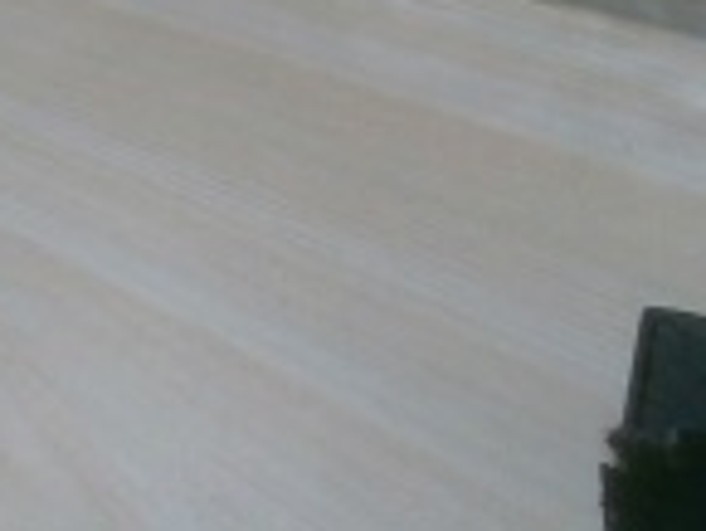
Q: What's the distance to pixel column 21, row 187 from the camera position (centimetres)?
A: 24.4cm
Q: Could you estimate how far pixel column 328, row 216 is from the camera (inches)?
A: 9.1in
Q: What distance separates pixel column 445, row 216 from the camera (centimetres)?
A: 22.8cm
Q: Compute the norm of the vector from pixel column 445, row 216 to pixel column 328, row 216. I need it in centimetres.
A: 2.4cm
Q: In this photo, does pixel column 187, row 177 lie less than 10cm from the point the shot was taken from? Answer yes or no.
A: no
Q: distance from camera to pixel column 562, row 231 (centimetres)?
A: 22.2cm
